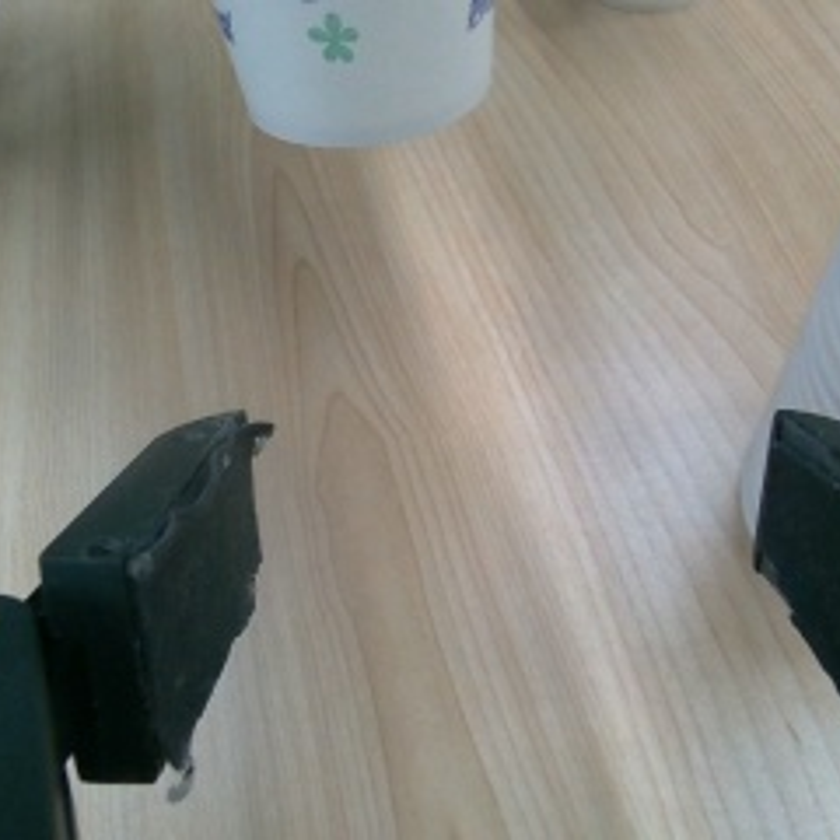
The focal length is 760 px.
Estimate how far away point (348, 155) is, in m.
0.29
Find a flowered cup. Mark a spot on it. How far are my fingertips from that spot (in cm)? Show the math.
Where the fingertips would meet: at (506, 463), depth ≈ 11.2 cm
Flowered cup: at (362, 71), depth ≈ 13.9 cm
Ahead = object depth - fingertip depth = 13.9 - 11.2 = 2.7 cm
Right of the fingertips ≈ -2.4 cm
Down from the fingertips ≈ -7.0 cm
Total distance = √(ahead² + right² + down²) = √(2.7² + (-2.4)² + (-7.0)²) = 7.9 cm
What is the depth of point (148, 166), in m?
0.30
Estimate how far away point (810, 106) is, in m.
0.27
